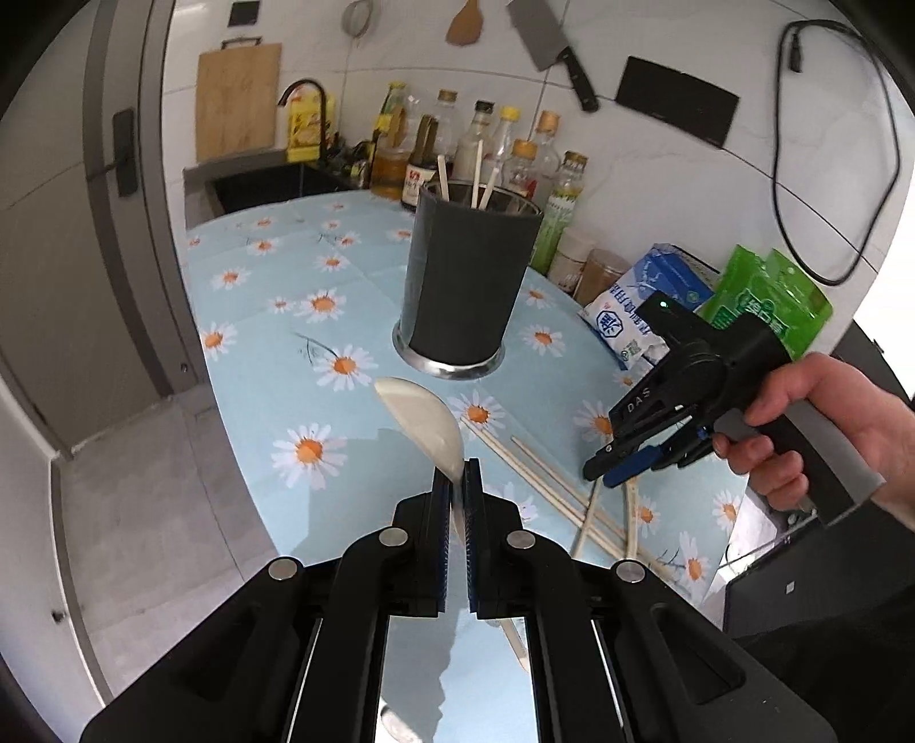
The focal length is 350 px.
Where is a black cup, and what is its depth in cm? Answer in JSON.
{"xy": [468, 256], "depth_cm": 26.0}
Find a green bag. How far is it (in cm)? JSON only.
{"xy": [754, 277], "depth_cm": 30.5}
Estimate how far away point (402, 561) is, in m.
0.075
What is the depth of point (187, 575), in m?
0.770
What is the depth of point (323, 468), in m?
0.249
